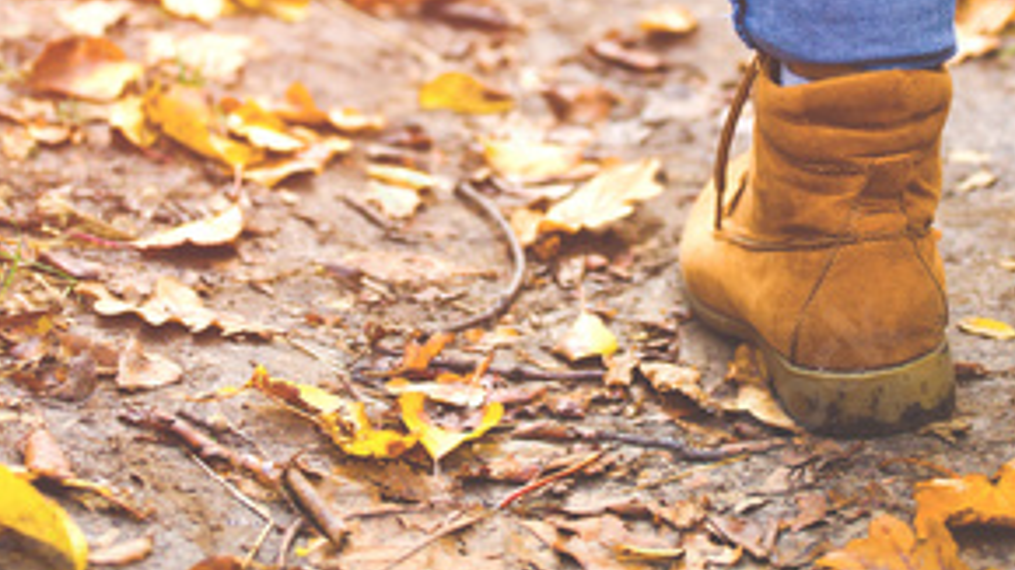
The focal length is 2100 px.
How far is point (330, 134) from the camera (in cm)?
111.1
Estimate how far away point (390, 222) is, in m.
1.034
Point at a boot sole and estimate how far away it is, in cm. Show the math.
Position in the image: (848, 386)
Opposite edges: (691, 309), (950, 410)
Size in pixels = √((950 - 691)² + (410 - 309)²) = 278 px
Actual size ≈ 11.4 cm
Depth = focal length · actual size / size in pixels = 2100 · 11.4 / 278 = 86.1 cm
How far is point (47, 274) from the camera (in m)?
0.905
